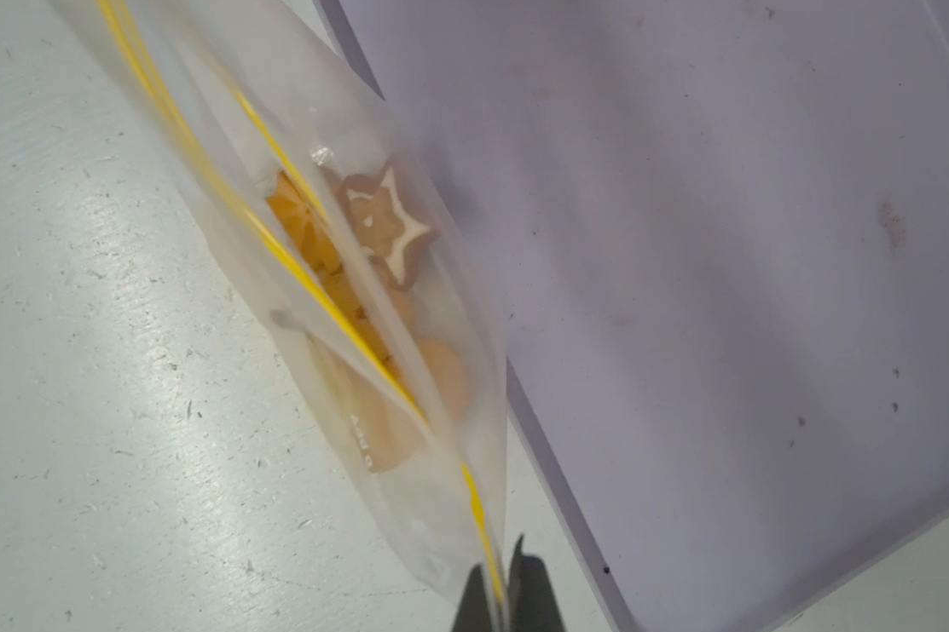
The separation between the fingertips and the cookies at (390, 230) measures 17.2 centimeters.
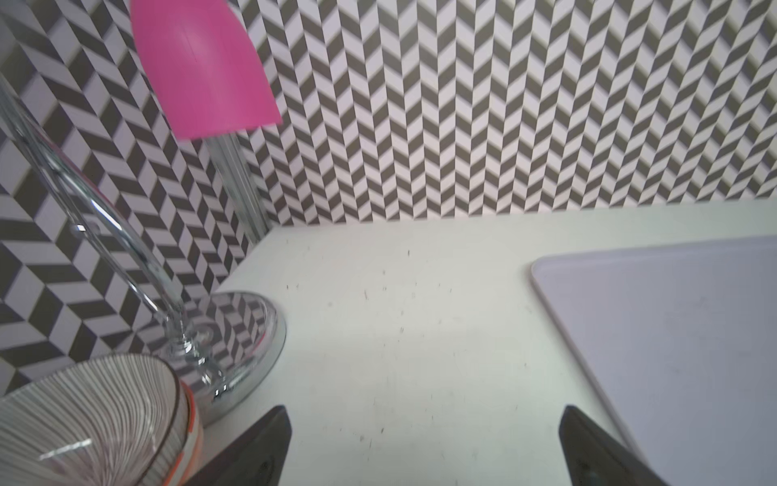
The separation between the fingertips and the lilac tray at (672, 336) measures 28.3 centimeters.
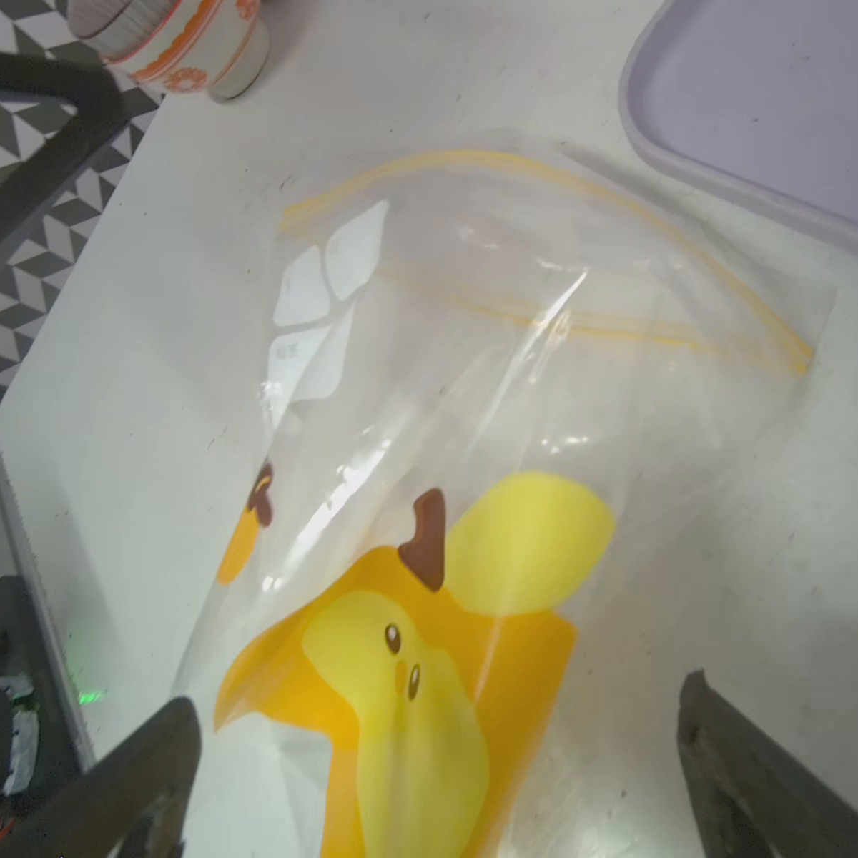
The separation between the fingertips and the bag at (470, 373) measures 10.9 centimeters.
